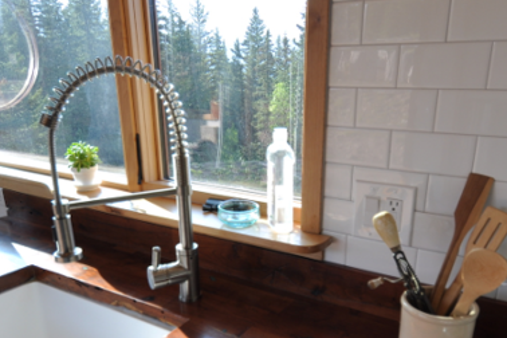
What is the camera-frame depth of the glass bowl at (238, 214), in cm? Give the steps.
Edges: (217, 212), (259, 212)
True size across the line of sight: about 10.5 cm
Size in pixels = 259 - 217 = 42 px
Focal length: about 490 px
Depth = focal length * true size / size in pixels = 490 * 10.5 / 42 = 122.5 cm
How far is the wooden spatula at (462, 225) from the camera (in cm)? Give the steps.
Edges: (483, 174), (432, 307)
True size across the line of sight: about 25.9 cm
Size in pixels = sqrt((483 - 432)^2 + (307 - 174)^2) = 142 px
Depth = focal length * true size / size in pixels = 490 * 25.9 / 142 = 89.4 cm
